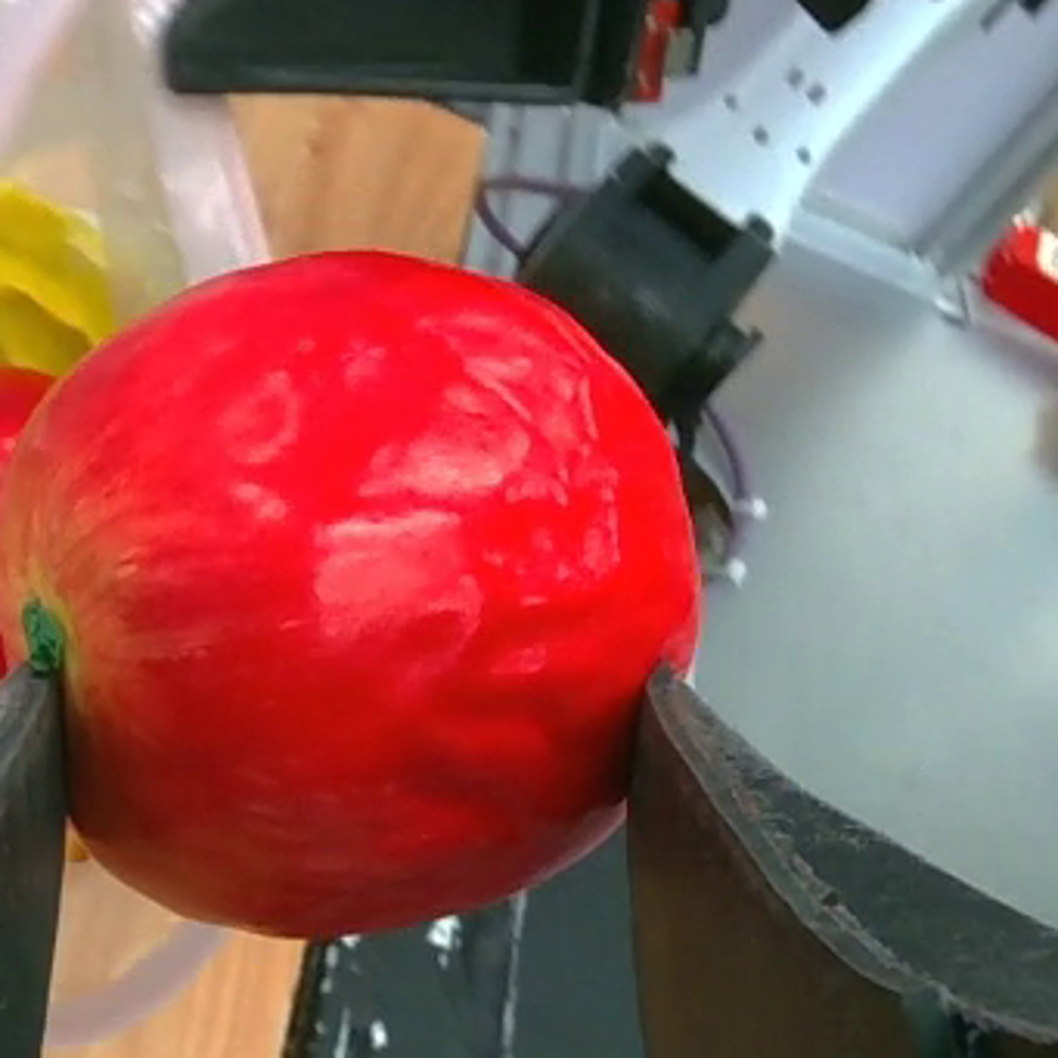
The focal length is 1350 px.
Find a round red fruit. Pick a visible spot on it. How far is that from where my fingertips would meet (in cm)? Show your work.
Where the fingertips would meet: pixel (359, 694), depth: about 14.9 cm
Round red fruit: pixel (352, 587), depth: about 12.0 cm
Forward = object depth - fingertip depth = 12.0 - 14.9 = -2.9 cm
Right of the fingertips: about 0.0 cm
Down from the fingertips: about -1.3 cm
Total distance = sqrt(forward^2 + right^2 + down^2) = sqrt((-2.9)^2 + 0.0^2 + (-1.3)^2) = 3.2 cm
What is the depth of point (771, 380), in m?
0.695
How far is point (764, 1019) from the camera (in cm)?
8.8
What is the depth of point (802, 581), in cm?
61.3
